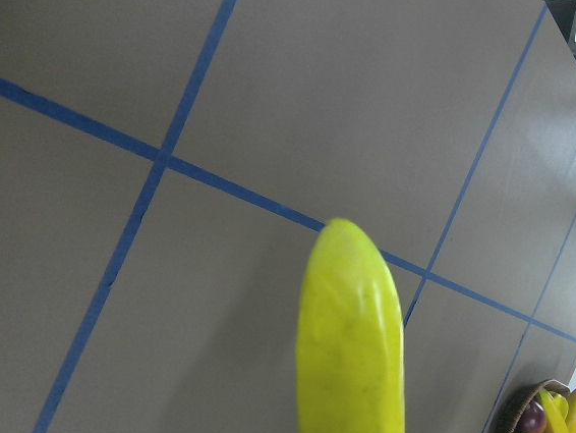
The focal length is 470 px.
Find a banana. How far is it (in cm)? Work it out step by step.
Position in the image: (349, 337)
Endpoints: (296, 345), (402, 344)
Size in the image = √((402 − 296)² + (345 − 344)²) = 106 px
True size ≈ 3.5 cm
Depth = focal length × true size ÷ size in the image = 470 × 3.5 ÷ 106 = 15.5 cm
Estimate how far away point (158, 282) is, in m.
0.382
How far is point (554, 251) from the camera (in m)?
0.886
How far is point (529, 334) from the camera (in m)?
0.922
